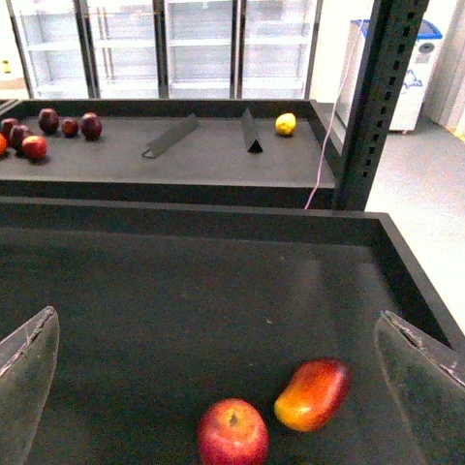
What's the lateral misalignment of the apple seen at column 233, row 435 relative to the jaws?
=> Right: 43 millimeters.
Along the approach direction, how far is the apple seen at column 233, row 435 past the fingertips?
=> 172 millimeters.
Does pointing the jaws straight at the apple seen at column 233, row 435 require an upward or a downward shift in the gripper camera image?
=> Down.
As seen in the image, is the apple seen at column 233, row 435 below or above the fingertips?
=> Below.
